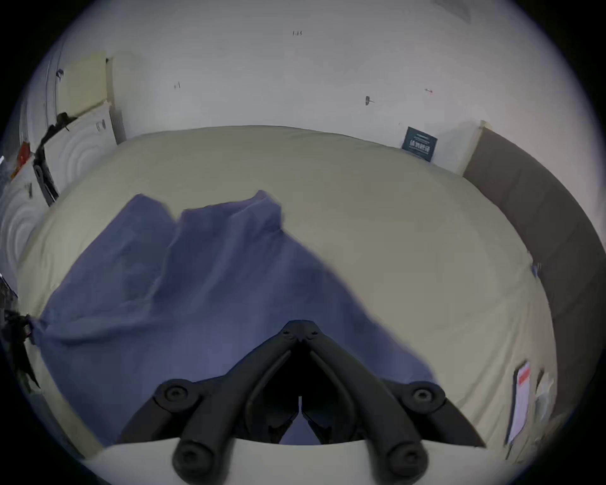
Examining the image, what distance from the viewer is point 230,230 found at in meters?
0.210

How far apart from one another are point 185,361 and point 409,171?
645 mm

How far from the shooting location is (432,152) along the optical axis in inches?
26.56

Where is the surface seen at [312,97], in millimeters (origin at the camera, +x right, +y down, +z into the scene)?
(42, -633, 614)

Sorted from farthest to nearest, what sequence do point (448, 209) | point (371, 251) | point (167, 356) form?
point (448, 209), point (371, 251), point (167, 356)

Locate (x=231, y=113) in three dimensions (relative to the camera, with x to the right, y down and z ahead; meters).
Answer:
(-0.349, -0.634, 0.688)

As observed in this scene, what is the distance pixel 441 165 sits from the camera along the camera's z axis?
0.706 meters

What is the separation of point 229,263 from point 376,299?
0.164 m

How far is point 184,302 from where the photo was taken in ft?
0.503

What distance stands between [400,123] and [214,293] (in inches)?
36.51

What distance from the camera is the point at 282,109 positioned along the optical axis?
0.666 metres

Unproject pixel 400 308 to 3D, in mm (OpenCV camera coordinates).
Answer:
(109, 72, 173)

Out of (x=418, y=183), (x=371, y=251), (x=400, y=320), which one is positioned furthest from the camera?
(x=418, y=183)

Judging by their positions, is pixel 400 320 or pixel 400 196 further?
pixel 400 196

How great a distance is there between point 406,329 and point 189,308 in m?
0.225

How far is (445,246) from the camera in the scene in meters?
0.247

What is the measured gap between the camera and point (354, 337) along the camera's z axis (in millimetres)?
143

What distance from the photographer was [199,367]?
0.118m

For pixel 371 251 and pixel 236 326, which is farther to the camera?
pixel 371 251

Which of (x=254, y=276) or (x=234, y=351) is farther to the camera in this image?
(x=254, y=276)

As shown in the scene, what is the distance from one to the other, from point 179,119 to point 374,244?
3.769 feet

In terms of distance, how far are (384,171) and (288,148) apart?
26.9 centimetres

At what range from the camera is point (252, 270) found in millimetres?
183
